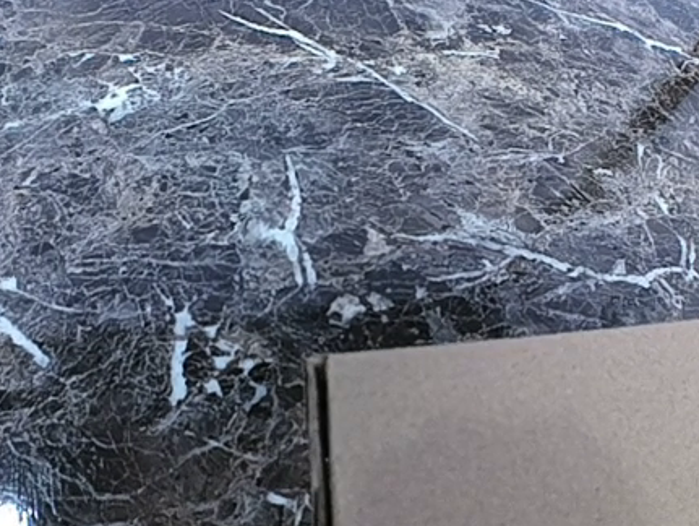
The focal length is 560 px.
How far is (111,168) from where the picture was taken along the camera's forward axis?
0.792ft

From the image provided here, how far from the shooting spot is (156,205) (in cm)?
23.6

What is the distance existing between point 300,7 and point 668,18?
39.8 centimetres

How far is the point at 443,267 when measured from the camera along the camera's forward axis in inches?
9.93

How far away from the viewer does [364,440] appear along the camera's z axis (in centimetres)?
7.6

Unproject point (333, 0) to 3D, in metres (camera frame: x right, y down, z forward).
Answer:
(-0.010, -0.173, 0.340)

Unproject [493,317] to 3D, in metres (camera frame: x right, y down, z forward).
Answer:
(0.065, 0.024, 0.244)

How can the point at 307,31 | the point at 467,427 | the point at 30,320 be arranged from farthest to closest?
the point at 307,31, the point at 30,320, the point at 467,427

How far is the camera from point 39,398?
184mm

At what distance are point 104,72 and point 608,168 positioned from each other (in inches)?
11.76

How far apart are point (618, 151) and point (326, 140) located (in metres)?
0.194

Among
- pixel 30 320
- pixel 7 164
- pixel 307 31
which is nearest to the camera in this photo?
pixel 30 320

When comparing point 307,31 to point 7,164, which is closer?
point 7,164

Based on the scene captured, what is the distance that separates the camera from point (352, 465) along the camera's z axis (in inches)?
2.86

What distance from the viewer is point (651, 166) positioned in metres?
0.331

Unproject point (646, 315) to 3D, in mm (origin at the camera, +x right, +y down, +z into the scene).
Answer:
(158, 25, 267)

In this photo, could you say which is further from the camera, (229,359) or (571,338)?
(229,359)

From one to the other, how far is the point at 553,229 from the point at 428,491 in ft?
0.774

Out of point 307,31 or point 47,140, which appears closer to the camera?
point 47,140

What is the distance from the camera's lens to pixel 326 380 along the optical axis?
0.085 m

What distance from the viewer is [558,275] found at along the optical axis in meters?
0.265

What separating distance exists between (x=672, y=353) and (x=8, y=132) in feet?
0.942

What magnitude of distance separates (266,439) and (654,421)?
0.149 meters
